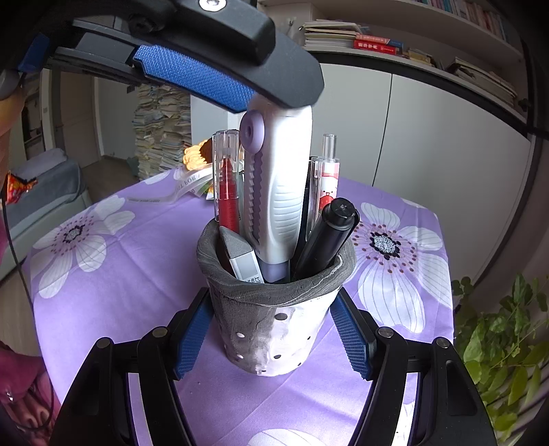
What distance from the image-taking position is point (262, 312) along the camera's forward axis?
0.246ft

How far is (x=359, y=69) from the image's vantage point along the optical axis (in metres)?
0.436

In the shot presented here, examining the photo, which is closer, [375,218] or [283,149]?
[283,149]

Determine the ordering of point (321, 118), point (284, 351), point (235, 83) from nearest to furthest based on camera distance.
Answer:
point (235, 83) → point (284, 351) → point (321, 118)

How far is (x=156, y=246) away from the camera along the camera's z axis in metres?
0.228

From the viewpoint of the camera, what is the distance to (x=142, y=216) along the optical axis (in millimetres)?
280

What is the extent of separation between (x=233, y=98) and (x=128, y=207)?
320 millimetres

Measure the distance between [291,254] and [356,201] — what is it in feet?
1.024

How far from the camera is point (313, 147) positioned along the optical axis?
2.135ft

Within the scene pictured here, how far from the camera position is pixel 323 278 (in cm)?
7.3

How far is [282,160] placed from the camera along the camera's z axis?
0.065 meters

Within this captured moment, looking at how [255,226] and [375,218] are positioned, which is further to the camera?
[375,218]

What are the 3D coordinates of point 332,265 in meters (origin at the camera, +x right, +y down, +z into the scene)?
(0.023, 0.012, 0.079)

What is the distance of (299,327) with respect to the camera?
86mm

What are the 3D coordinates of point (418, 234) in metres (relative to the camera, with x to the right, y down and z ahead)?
(0.234, -0.001, 0.282)

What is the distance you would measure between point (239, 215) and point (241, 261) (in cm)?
2.2

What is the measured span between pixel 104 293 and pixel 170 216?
0.152 metres

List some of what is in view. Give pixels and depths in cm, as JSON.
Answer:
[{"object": "white printed pen", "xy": [326, 182], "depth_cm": 8.7}, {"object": "eraser", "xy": [240, 257], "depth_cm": 8.4}, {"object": "red pen", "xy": [227, 185], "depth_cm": 9.0}, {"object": "purple flowered tablecloth", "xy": [113, 288], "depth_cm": 16.9}, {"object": "black marker", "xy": [326, 233], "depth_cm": 6.4}, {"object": "white utility knife", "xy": [281, 192], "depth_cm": 7.2}]
